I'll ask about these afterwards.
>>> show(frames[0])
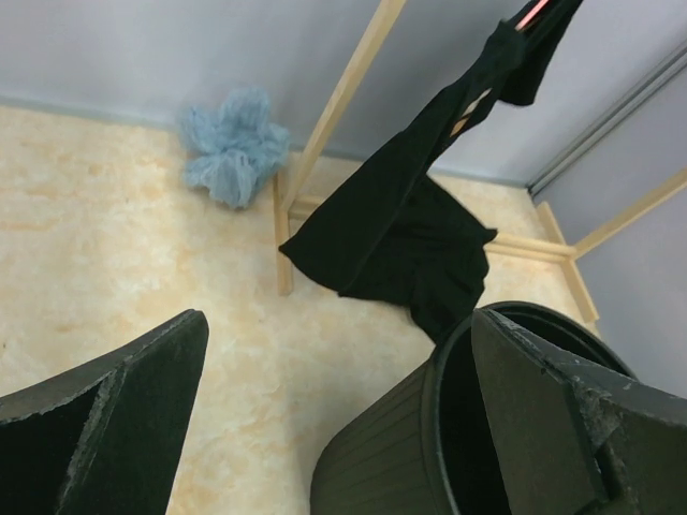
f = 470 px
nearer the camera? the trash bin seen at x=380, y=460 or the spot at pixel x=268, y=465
trash bin seen at x=380, y=460
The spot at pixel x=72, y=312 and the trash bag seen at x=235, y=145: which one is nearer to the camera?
spot at pixel x=72, y=312
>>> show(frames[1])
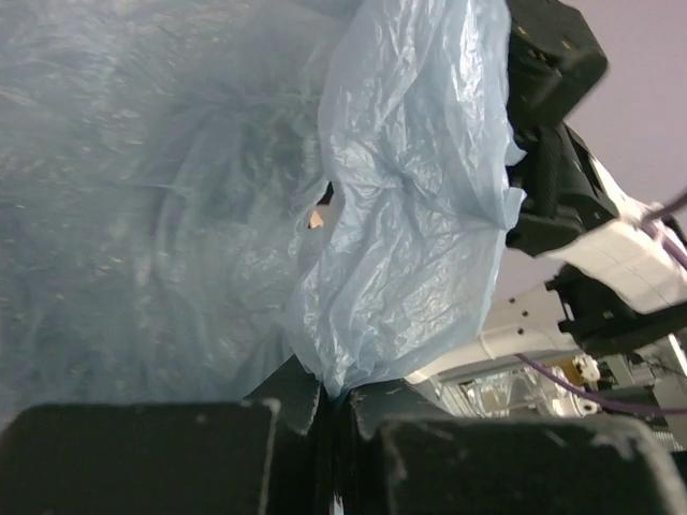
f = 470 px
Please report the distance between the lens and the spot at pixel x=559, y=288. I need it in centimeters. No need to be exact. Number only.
48
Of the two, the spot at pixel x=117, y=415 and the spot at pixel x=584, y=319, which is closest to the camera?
spot at pixel x=117, y=415
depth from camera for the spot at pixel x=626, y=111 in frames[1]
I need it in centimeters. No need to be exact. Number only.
64
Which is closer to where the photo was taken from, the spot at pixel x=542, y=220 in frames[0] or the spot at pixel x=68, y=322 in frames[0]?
spot at pixel x=68, y=322 in frames[0]
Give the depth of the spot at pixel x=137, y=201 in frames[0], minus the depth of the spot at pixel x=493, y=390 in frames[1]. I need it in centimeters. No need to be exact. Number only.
-45
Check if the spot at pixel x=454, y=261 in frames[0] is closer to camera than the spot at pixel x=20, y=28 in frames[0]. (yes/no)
no
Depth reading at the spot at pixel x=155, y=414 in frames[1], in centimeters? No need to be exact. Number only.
4
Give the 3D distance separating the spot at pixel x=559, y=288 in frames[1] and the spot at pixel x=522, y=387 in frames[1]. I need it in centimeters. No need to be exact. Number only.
67
